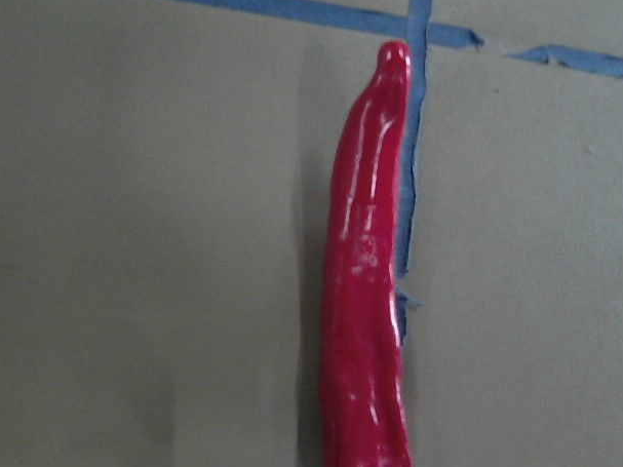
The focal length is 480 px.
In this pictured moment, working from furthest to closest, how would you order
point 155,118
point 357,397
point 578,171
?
point 578,171, point 155,118, point 357,397

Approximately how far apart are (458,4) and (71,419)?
0.222 meters

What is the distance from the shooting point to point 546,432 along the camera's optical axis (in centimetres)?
18.9

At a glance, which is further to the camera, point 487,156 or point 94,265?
point 487,156

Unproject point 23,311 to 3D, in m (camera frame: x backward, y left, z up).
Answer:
(-0.166, 0.101, -0.027)

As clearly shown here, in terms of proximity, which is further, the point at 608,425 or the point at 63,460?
the point at 608,425

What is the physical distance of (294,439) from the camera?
17.2 centimetres

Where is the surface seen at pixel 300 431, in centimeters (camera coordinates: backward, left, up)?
(-17.3, 0.4, -7.2)

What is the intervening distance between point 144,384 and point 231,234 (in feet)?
0.202

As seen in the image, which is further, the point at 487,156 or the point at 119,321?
the point at 487,156

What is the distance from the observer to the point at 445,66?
20.1cm

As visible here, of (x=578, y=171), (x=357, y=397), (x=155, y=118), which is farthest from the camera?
(x=578, y=171)

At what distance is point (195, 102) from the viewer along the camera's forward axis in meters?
0.183

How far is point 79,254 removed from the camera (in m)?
0.171

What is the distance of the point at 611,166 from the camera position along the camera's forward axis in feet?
0.679

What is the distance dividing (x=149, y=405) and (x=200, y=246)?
5.9 centimetres

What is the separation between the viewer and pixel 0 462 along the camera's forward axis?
0.159 meters

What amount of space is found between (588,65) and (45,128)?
0.740 feet

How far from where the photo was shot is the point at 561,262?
0.649 ft

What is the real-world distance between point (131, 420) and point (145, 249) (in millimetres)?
60

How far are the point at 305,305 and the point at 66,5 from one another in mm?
145

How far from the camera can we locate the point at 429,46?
0.658 feet

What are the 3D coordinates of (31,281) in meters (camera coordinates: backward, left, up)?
(-0.168, 0.099, -0.017)
